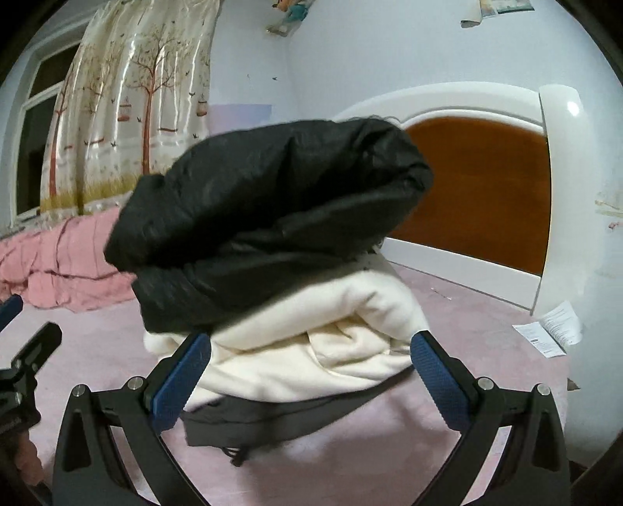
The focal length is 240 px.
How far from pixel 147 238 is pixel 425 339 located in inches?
7.44

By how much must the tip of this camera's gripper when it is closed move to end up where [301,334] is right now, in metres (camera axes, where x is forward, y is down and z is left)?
(0.073, 0.026, 0.009)

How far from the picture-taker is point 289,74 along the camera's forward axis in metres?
1.209

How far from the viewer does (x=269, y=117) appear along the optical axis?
1300 mm

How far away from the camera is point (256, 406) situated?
0.173 metres

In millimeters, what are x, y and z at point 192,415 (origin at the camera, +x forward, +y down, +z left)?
(171, 145, 112)

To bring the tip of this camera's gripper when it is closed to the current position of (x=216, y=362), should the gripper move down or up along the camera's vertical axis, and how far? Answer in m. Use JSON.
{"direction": "down", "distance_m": 0.050}

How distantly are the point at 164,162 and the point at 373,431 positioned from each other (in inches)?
54.33

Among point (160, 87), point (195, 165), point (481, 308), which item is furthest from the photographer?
point (160, 87)

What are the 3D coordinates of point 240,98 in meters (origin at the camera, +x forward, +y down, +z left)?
(1.181, -1.018, 0.434)

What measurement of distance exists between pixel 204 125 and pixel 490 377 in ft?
5.038

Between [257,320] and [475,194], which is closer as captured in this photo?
[257,320]

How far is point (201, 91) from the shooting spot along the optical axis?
1.028 meters

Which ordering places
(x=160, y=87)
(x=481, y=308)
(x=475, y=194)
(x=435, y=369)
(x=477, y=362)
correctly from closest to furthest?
(x=435, y=369)
(x=477, y=362)
(x=481, y=308)
(x=475, y=194)
(x=160, y=87)

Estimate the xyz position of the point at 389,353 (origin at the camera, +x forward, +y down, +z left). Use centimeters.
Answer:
(17.6, 7.4, -6.4)

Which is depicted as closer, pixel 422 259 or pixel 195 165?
pixel 195 165

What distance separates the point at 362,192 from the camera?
13.6cm

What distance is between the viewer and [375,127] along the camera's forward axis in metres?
0.129

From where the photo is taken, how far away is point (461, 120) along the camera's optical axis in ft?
1.287

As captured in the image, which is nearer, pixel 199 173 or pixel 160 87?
pixel 199 173

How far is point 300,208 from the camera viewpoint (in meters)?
0.149

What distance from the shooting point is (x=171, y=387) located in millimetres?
66

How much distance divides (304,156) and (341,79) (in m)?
1.011

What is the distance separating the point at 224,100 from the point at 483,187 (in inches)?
56.14

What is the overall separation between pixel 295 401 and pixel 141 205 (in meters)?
0.219

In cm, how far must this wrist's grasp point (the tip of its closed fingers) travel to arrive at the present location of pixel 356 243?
6.0

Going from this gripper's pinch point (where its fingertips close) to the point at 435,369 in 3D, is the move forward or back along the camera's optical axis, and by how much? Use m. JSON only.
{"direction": "back", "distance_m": 0.051}
